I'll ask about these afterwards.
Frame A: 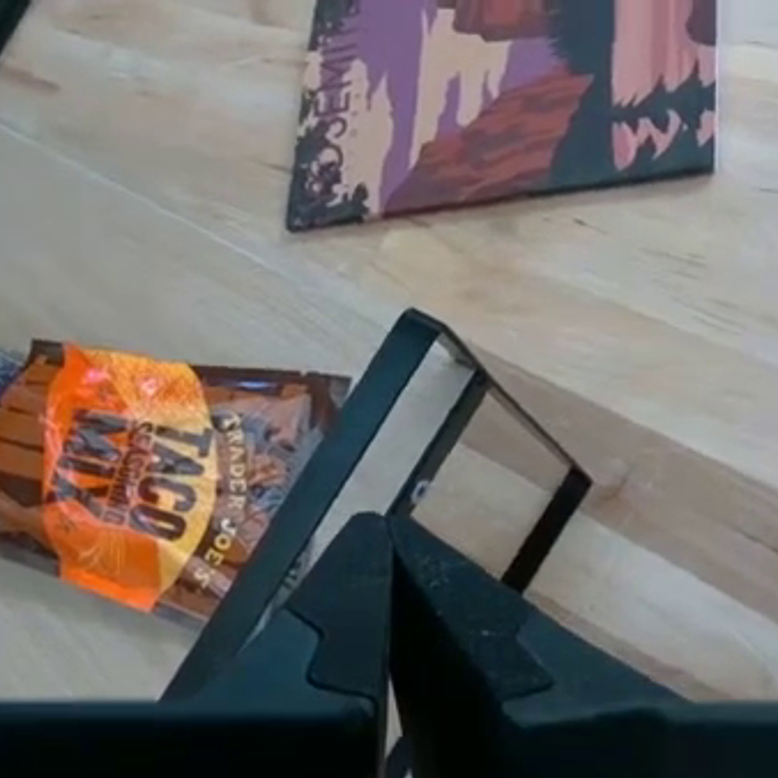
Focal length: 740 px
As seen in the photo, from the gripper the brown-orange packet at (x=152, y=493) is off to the left.
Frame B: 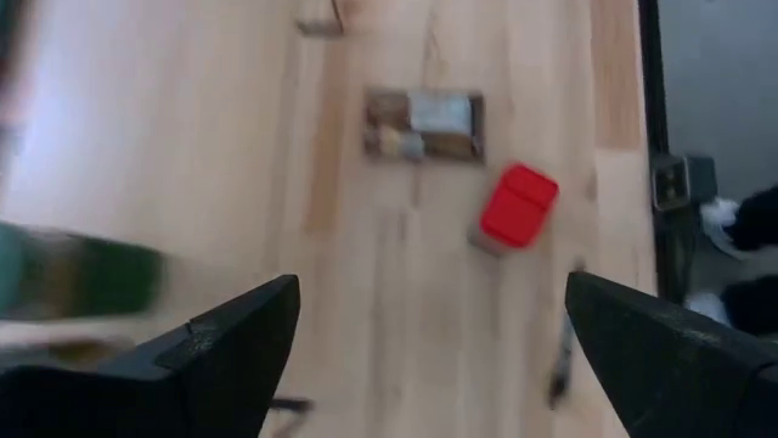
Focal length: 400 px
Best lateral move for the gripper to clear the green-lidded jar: right.
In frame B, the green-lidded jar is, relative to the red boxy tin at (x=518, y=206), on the left.
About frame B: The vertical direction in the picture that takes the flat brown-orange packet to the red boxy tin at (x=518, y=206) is down.
